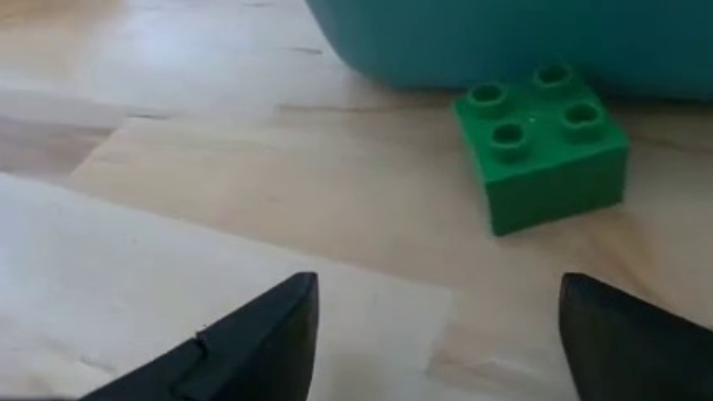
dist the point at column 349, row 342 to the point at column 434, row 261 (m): 0.028
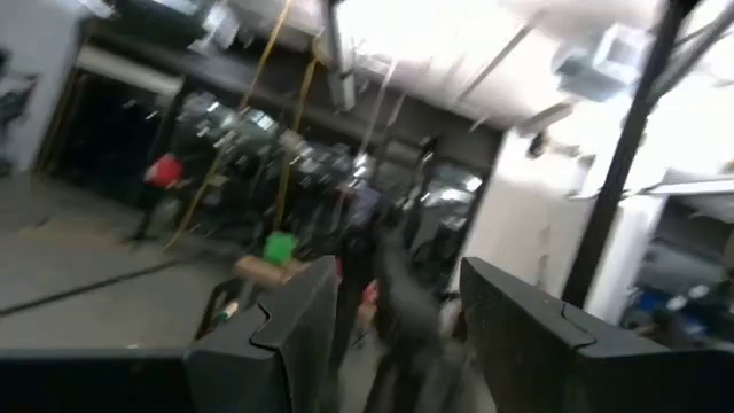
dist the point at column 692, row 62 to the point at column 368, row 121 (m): 4.462
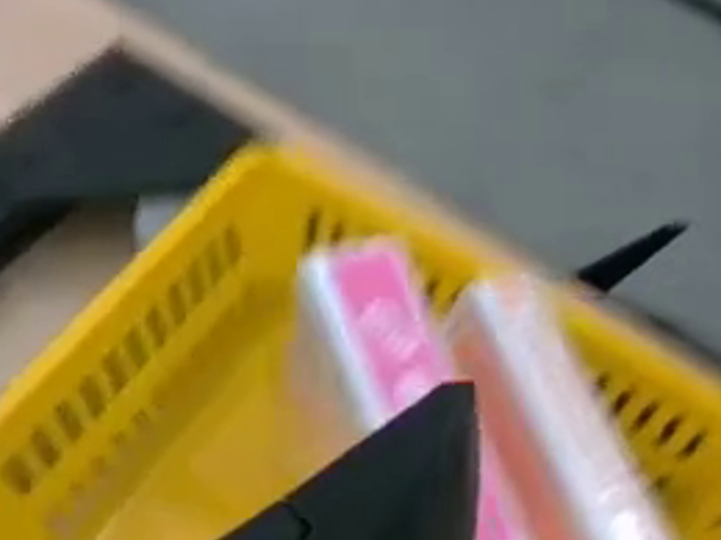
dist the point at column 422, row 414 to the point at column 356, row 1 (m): 1.619
